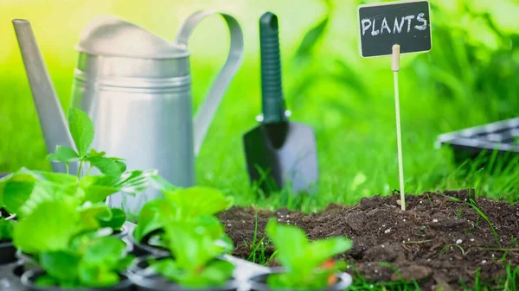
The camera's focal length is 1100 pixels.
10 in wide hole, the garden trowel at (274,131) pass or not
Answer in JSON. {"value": true}
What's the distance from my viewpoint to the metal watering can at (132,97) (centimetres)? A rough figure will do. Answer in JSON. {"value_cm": 145}
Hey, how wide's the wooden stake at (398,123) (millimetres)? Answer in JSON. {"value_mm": 4}
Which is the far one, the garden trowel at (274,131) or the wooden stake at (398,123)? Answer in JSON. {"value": "garden trowel"}
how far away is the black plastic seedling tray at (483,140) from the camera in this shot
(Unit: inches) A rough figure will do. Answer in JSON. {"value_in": 70}
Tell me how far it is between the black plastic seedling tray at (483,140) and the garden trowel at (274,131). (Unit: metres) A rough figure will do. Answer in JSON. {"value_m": 0.35}
